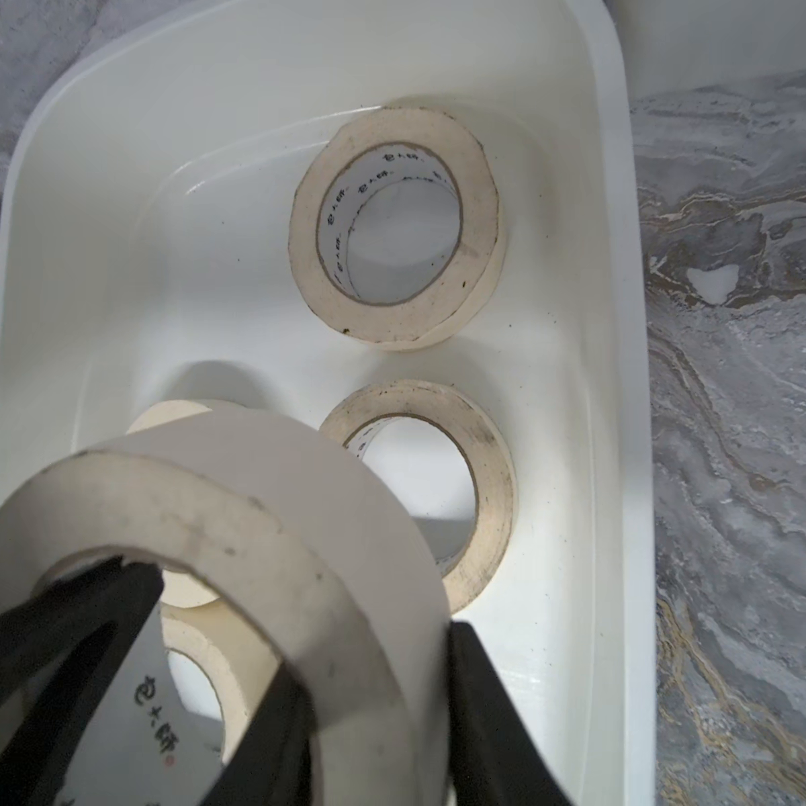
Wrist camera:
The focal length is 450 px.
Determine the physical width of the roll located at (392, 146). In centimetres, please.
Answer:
About 11.9 cm, judging by the image.
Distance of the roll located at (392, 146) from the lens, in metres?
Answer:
Roughly 0.243 m from the viewpoint.
